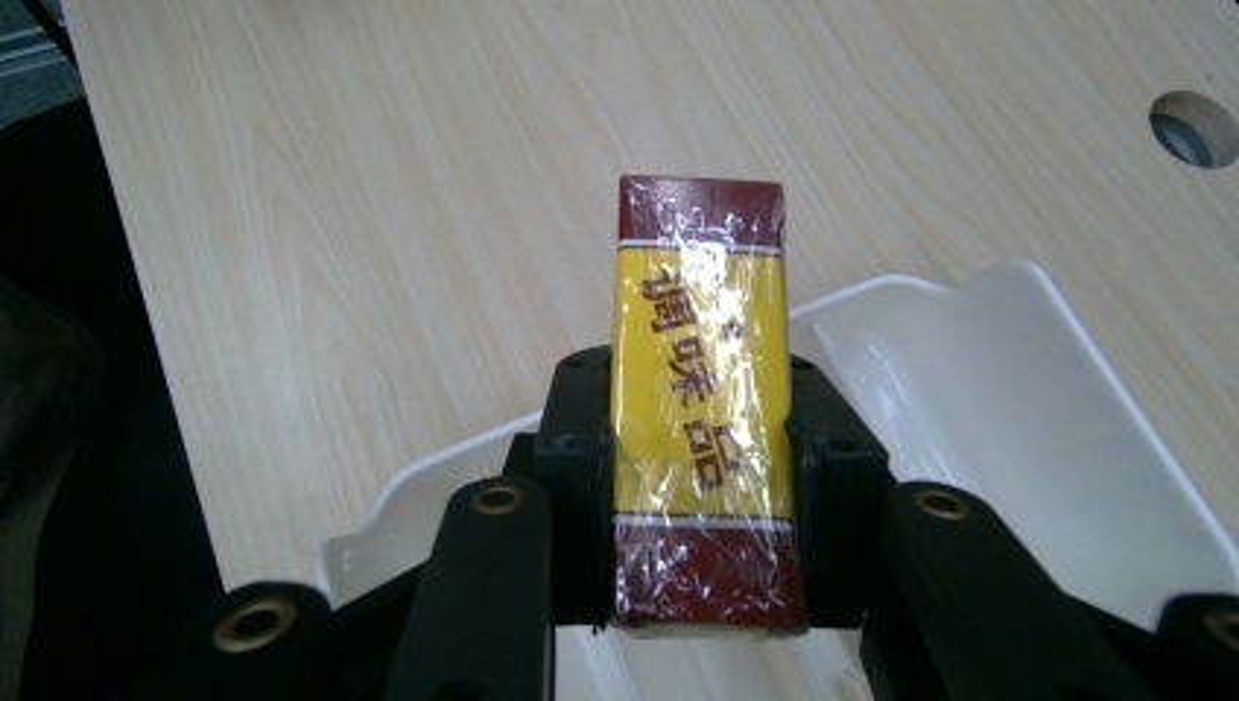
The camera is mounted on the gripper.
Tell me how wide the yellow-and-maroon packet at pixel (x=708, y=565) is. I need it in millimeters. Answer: Just about 23 mm.
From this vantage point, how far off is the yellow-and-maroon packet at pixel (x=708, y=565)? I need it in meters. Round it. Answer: Somewhere near 0.08 m.
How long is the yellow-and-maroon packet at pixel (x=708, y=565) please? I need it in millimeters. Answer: around 61 mm
